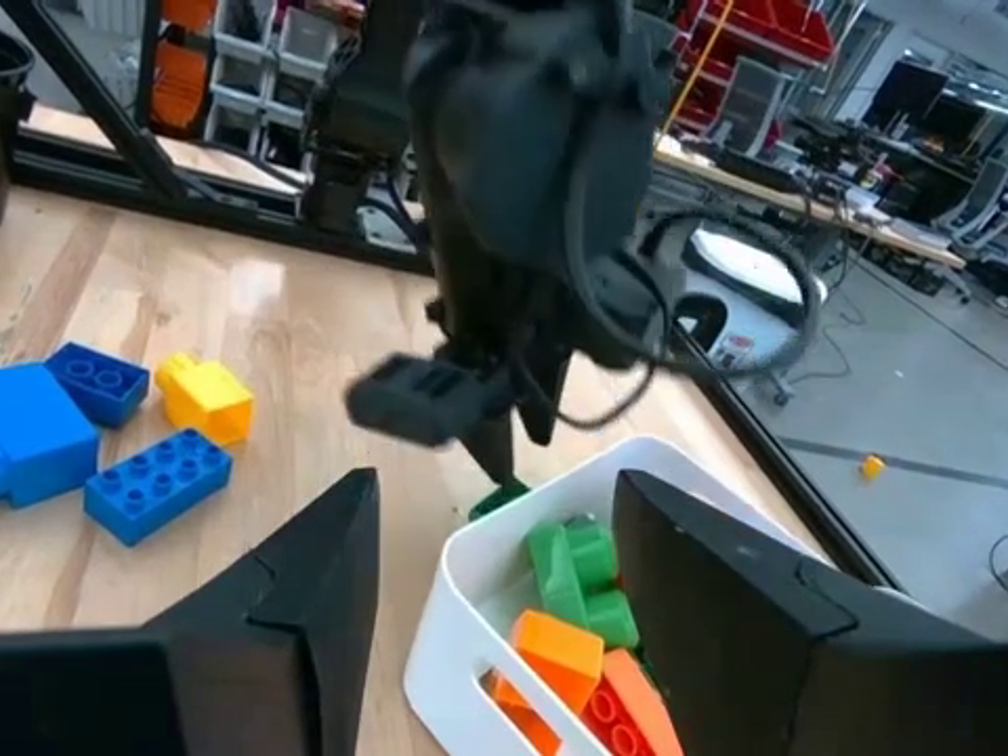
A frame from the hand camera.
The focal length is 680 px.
A puck slides from the blue brick at x=143, y=492 horizontally toward the left border of the image. Will it go over the image's central vertical line?
A. yes
B. no
=> B.
Suppose the image is cut down the middle and the two halves trade places. Would the blue brick at x=143, y=492 then sit in the left-hand half?
A. no
B. yes
=> A.
